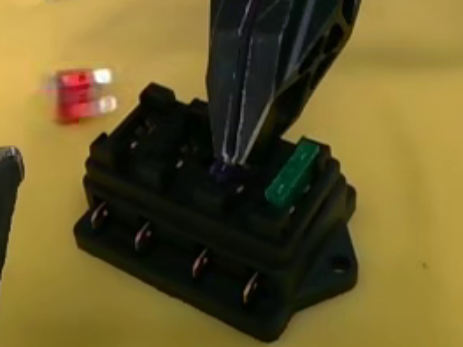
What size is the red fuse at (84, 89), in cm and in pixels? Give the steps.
Real size ≈ 1.8 cm
Edge pixels: (82, 69), (87, 118)
Size in pixels = sqrt((87 - 82)^2 + (118 - 69)^2) = 49 px
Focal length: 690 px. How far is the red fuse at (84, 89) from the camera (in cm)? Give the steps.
Depth = focal length * real size / size in pixels = 690 * 1.8 / 49 = 25.3 cm
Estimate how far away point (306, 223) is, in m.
0.166
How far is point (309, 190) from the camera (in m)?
0.169
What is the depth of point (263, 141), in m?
0.163
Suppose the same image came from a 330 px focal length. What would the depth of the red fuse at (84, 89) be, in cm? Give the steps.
Depth = focal length * real size / size in pixels = 330 * 1.8 / 49 = 12.1 cm
